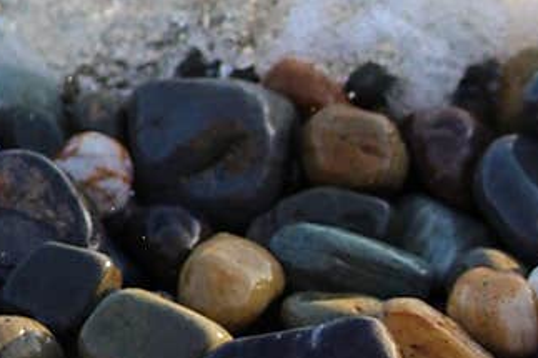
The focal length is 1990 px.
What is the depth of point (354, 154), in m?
3.36
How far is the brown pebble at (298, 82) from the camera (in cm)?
357.0
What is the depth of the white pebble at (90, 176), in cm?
331.8
